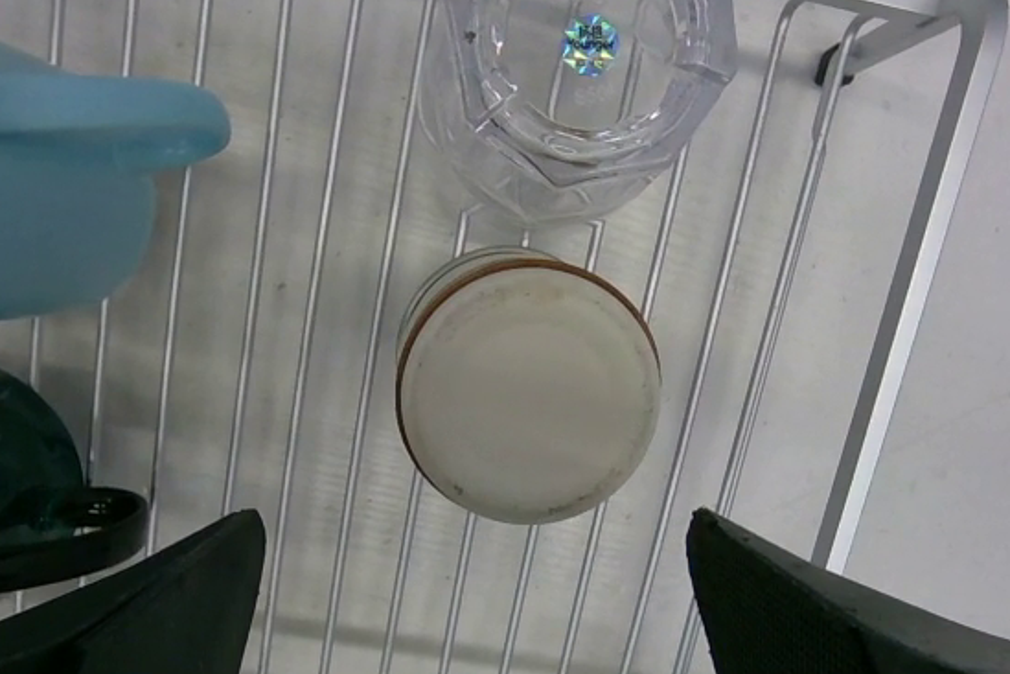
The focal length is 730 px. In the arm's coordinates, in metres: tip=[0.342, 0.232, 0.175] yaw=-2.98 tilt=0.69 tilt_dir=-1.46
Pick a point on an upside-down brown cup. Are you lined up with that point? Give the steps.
Upside-down brown cup: pixel (527, 385)
Where the gripper would land if lowered straight down: (465, 466)
Gap right in the picture ≈ 0.015 m
Gap up in the picture ≈ 0.021 m
Picture right, in the arm's axes = (cos(yaw), sin(yaw)) = (cos(-2.98), sin(-2.98)) = (-0.987, -0.161)
Picture up, in the arm's axes = (-sin(yaw), cos(yaw)) = (0.161, -0.987)
Move = gap right × picture right + gap up × picture up = 0.015 × (-0.987, -0.161) + 0.021 × (0.161, -0.987) = (-0.011, -0.023) m
New position = tip + move = (0.342, 0.232) + (-0.011, -0.023) = (0.331, 0.209) m
Length of the move = √((-0.011)² + (-0.023)²) = 0.025 m
Lined up (within 0.02 m)? 0.025 ≥ 0.02, so no
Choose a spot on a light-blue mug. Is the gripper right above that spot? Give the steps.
Light-blue mug: pixel (2, 186)
Where the gripper would land if lowered straight down: (465, 466)
Gap right in the picture ≈ -0.111 m
Gap up in the picture ≈ 0.068 m
Picture right, in the arm's axes = (cos(yaw), sin(yaw)) = (cos(-2.98), sin(-2.98)) = (-0.987, -0.161)
Picture up, in the arm's axes = (-sin(yaw), cos(yaw)) = (0.161, -0.987)
Move = gap right × picture right + gap up × picture up = -0.111 × (-0.987, -0.161) + 0.068 × (0.161, -0.987) = (0.121, -0.049) m
New position = tip + move = (0.342, 0.232) + (0.121, -0.049) = (0.463, 0.183) m
Length of the move = √(0.121² + (-0.049)²) = 0.131 m
Lined up (within 0.02 m)? 0.131 ≥ 0.02, so no
